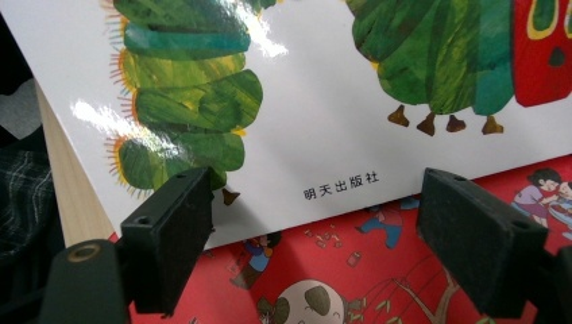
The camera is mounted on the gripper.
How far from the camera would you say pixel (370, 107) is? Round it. About 9 centimeters.
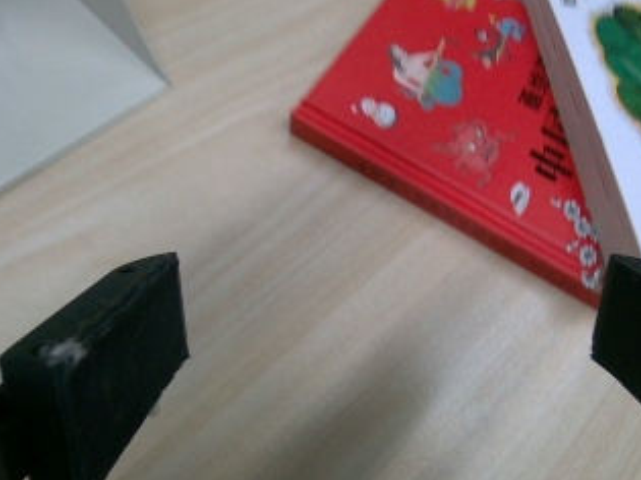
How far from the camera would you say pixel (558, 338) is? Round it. About 15 centimeters.
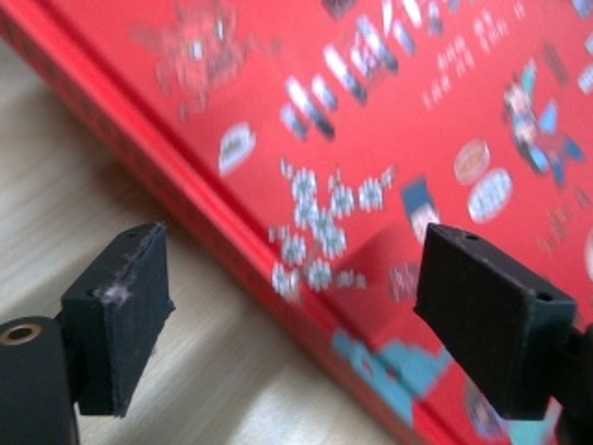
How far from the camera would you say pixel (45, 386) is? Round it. About 4 centimeters.
